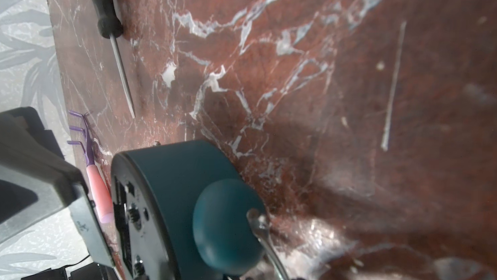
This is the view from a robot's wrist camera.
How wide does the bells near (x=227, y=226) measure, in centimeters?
It's about 2.3 cm across.
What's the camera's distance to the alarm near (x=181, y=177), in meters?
Roughly 0.105 m from the viewpoint.
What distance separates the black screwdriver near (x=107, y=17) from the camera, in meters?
Roughly 0.203 m from the viewpoint.
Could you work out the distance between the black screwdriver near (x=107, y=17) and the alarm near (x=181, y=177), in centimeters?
Just about 18.0 cm.
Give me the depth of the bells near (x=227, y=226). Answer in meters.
Maybe 0.083 m.
